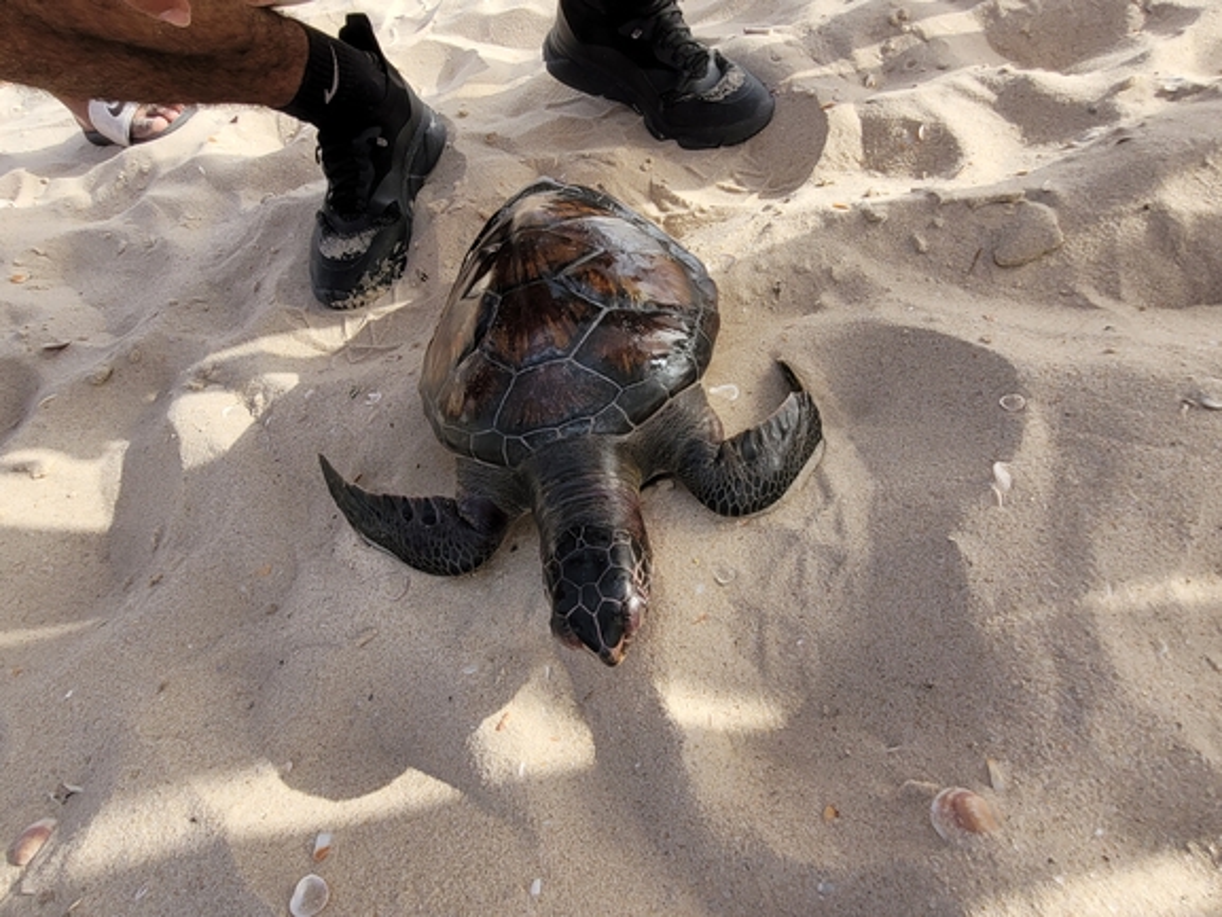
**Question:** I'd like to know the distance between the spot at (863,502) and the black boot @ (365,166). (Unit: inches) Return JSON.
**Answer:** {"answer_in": 27.4}

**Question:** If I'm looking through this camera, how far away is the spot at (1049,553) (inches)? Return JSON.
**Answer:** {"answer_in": 23.1}

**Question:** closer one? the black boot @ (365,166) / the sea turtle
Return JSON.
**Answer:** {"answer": "sea turtle"}

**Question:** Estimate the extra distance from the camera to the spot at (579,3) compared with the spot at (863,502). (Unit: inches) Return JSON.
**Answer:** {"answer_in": 16.5}

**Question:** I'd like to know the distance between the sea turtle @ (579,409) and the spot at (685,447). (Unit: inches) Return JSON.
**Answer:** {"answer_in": 3.8}

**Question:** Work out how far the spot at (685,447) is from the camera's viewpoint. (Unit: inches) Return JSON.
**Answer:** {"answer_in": 28.0}

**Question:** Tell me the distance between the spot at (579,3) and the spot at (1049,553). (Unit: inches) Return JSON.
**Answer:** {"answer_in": 35.0}

